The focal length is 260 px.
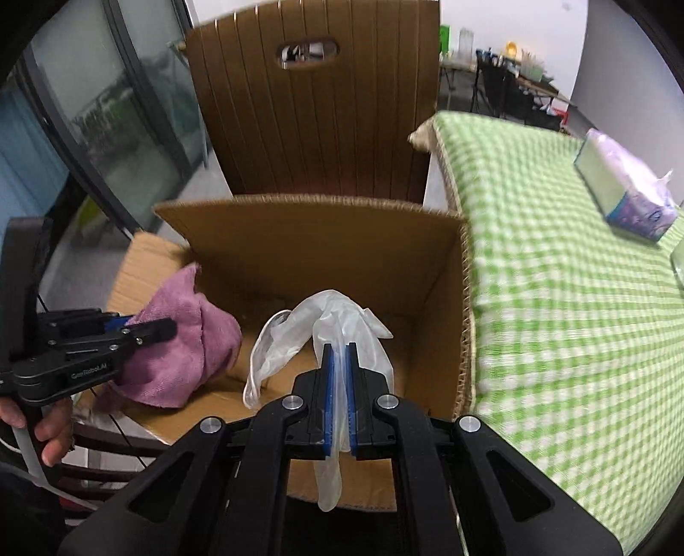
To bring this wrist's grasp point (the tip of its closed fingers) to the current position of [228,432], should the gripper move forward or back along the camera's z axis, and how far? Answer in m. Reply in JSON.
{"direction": "back", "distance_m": 0.067}

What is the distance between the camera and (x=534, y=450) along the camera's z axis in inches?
3.71

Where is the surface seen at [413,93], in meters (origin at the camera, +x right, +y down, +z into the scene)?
(0.107, -0.276, 0.300)

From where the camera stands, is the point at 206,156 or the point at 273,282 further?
the point at 206,156

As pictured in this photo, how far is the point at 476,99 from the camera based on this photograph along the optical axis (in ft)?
4.082

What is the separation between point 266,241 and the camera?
268mm

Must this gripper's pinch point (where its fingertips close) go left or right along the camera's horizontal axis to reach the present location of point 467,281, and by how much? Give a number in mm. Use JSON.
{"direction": "right", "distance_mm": 80}

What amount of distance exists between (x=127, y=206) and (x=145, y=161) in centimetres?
32.1

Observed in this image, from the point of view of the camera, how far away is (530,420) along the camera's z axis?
0.104 m

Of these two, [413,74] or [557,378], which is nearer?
[557,378]

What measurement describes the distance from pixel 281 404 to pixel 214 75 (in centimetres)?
47.0

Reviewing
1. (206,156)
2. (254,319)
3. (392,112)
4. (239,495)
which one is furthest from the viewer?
(206,156)

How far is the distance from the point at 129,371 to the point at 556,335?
1.010 ft

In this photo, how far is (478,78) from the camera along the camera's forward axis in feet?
3.501

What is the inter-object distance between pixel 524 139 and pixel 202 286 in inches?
17.78

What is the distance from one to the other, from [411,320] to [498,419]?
28.4cm

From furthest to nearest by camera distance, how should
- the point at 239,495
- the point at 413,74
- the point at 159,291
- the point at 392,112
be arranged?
the point at 392,112
the point at 413,74
the point at 159,291
the point at 239,495

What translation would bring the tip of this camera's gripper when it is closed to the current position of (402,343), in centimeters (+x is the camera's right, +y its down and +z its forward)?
(9.2, 5.4, 25.5)

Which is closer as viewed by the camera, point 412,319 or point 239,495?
point 239,495

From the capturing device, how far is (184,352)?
0.624 ft

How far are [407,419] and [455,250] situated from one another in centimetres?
15.2

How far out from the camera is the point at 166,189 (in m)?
1.408

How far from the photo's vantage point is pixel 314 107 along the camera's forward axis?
34.5 cm

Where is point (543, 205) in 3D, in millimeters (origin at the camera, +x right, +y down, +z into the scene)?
(177, -67, 172)

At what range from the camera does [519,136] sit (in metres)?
0.213

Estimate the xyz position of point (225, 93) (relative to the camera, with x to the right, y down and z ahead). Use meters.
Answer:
(-0.189, -0.311, 0.316)

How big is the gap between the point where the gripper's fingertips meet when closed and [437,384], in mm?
101
